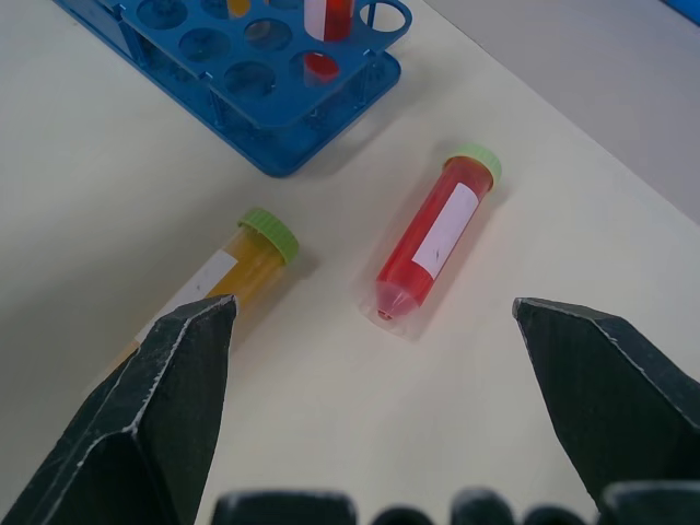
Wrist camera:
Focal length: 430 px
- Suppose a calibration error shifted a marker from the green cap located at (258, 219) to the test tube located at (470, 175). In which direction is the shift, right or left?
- right
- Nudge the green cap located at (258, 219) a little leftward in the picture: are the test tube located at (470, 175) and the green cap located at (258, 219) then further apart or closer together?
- further apart
